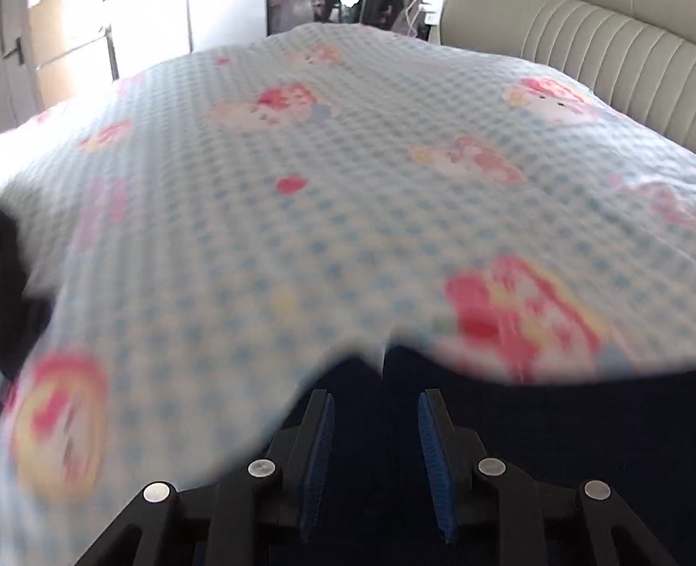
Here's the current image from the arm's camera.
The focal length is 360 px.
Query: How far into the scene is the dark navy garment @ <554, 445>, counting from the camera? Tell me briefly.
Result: Somewhere near 159mm.
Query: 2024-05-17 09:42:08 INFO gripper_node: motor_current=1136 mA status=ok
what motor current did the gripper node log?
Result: it logged a motor current of 1136 mA.
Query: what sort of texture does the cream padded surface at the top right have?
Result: it has stitched, ribbed channels running across it.
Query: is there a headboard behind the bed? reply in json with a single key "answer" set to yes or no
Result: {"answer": "yes"}
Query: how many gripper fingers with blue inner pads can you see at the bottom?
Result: there are two of them.
